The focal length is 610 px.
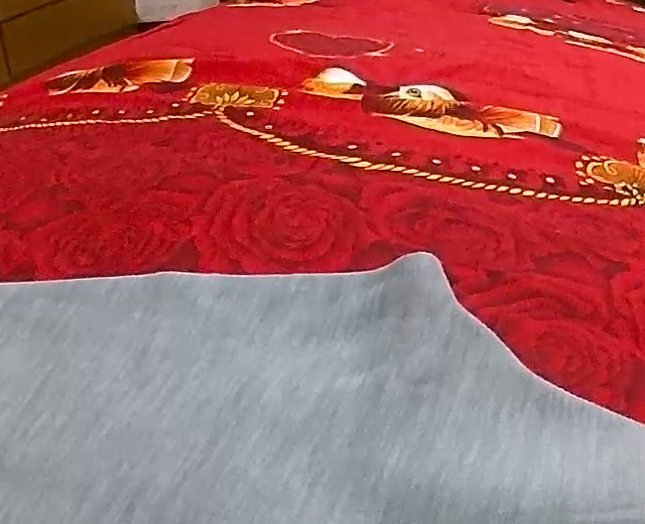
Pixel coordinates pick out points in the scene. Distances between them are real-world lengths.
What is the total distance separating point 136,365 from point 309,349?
6.1 centimetres

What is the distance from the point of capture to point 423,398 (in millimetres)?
185

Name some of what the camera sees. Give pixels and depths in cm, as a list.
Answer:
- red cover (351, 206): 30.7 cm

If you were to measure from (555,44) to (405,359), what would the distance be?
749mm

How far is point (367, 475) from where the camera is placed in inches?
6.67

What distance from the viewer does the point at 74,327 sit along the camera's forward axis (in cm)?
22.2

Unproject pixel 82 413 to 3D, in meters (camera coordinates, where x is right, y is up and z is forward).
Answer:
(-0.081, -0.049, 0.191)

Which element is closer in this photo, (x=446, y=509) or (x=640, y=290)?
(x=446, y=509)

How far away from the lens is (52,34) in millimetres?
2089

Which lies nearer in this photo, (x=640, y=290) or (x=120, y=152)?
(x=640, y=290)

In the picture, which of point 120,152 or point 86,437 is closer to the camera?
point 86,437

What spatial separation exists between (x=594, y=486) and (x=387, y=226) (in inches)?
6.38

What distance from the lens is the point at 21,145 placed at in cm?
41.0

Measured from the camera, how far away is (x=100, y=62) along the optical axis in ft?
2.155

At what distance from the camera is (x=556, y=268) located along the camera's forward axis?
0.269m

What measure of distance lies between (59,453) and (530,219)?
24.6 cm

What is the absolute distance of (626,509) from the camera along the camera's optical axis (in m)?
0.154

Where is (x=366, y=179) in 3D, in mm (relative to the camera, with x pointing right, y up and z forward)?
(24, 46, 335)
